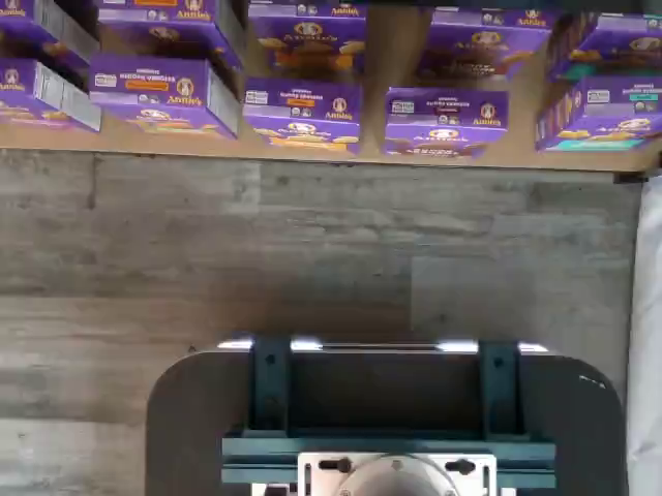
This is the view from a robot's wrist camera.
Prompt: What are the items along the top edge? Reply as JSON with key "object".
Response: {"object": "purple Annie's boxes"}

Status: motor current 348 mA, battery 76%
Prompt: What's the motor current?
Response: The motor current is 348 mA.

Prompt: does the small purple boxes @ (x=302, y=116) exceed 100 cm in distance from the camera
True or false?
Response: false

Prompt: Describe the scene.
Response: Rows of purple Annie's boxes stand on a light brown surface along the top of the view. Below them is a grey-brown wood-look floor. Part of the gripper or camera mount, with dark and silver hardware, fills the bottom.

Prompt: Estimate the camera's range to the spot at pixel (x=259, y=289).
Response: approx. 100.5 cm

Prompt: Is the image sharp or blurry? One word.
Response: Blurry

Prompt: Depth of the floor @ (x=311, y=249) from the viewer?
Response: approx. 100.2 cm

